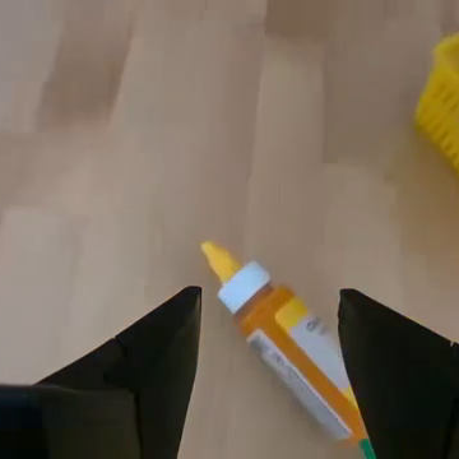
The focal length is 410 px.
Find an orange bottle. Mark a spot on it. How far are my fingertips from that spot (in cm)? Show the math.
Where the fingertips would meet: pixel (267, 305), depth ≈ 11.0 cm
Orange bottle: pixel (290, 351), depth ≈ 19.5 cm
Ahead = object depth - fingertip depth = 19.5 - 11.0 = 8.5 cm
Right of the fingertips ≈ 1.9 cm
Down from the fingertips ≈ 3.7 cm
Straight-line distance = √(ahead² + right² + down²) = √(8.5² + 1.9² + 3.7²) = 9.5 cm
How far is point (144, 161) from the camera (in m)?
0.258
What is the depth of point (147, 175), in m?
0.255
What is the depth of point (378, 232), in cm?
25.6
